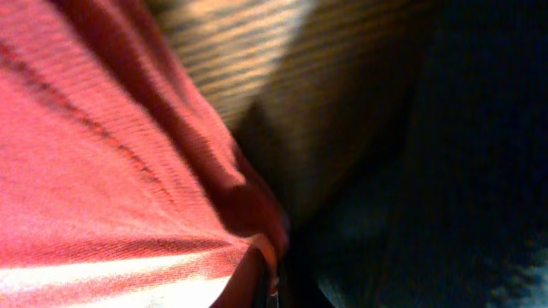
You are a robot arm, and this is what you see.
Q1. Is point 244,274 nearer the camera than point 191,208 is? True or false?
A1. true

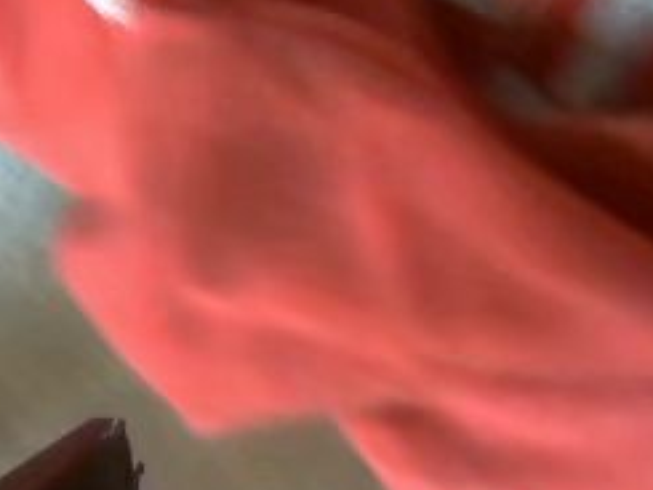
Q2. Is point 531,30 nearer the camera than point 115,382 is? True or false?
A2. true

